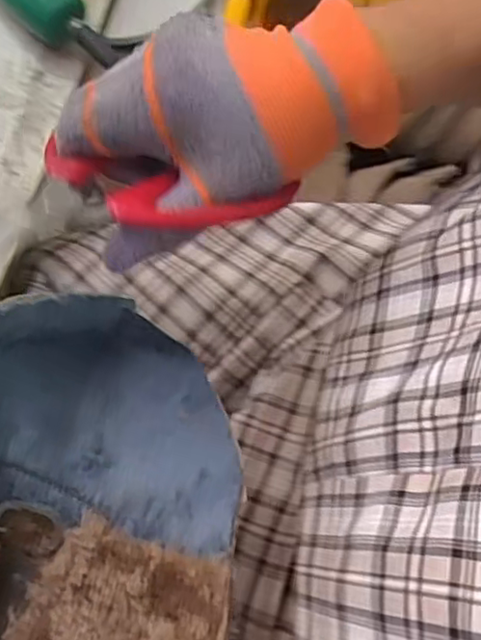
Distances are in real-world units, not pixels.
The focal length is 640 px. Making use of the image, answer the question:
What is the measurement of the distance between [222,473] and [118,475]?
0.047m

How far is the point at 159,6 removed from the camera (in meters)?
1.175

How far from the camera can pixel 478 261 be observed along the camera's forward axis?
0.261m

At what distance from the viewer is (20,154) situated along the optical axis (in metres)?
0.426

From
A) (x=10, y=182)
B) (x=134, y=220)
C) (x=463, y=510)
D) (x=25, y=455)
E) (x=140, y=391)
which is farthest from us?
(x=10, y=182)

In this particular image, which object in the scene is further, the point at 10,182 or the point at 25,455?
the point at 10,182

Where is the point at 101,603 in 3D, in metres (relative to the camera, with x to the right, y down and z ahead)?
(-0.057, 0.117, 0.259)

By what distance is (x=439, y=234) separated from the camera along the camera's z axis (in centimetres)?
28.1

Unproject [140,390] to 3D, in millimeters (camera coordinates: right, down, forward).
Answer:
(-50, 35, 313)

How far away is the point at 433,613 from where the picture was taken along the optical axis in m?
0.189

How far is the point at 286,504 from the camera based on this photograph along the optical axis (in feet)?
1.185

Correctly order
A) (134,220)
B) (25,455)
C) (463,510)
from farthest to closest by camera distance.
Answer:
1. (25,455)
2. (134,220)
3. (463,510)

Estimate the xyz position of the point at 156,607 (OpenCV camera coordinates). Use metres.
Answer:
(-0.033, 0.113, 0.249)

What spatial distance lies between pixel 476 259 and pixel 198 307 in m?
0.214

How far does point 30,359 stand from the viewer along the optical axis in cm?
28.7

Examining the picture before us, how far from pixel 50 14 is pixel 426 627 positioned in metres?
0.427

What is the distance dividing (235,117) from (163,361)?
12.8cm

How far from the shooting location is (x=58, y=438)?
290 millimetres

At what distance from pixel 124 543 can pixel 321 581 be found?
8.0 cm

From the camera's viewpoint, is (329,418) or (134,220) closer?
(134,220)

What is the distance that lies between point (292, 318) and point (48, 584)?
9.25 inches

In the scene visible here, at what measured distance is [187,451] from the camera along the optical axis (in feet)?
0.955
